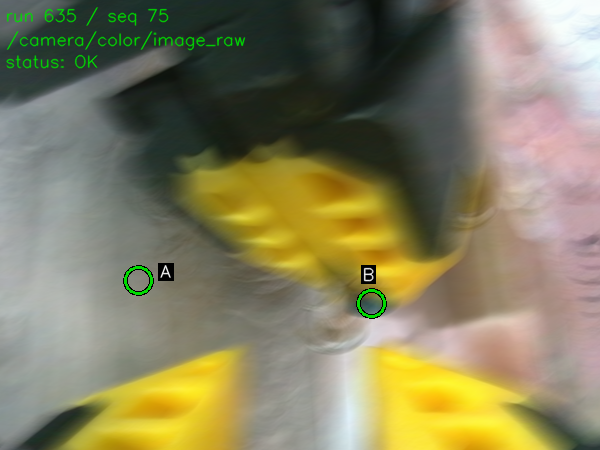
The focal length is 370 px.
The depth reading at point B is 10 centimetres.
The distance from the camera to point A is 12 centimetres.
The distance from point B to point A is 8 centimetres.
